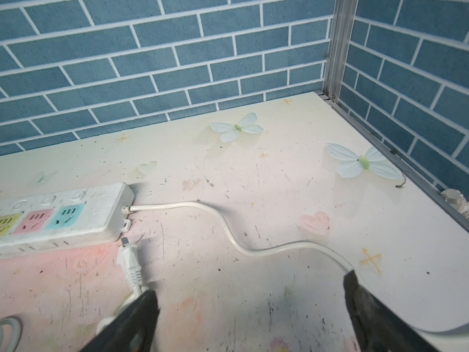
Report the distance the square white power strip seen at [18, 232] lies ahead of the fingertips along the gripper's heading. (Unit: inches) 5 inches
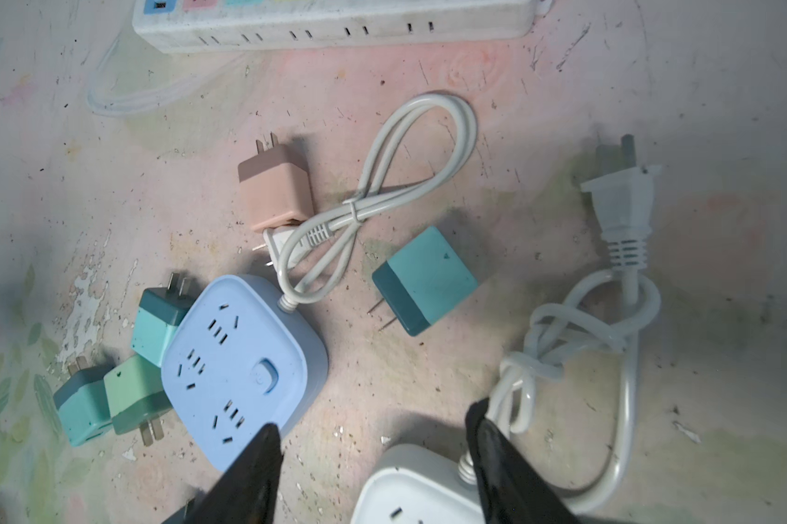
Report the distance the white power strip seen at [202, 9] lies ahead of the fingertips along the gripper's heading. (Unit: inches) 9 inches
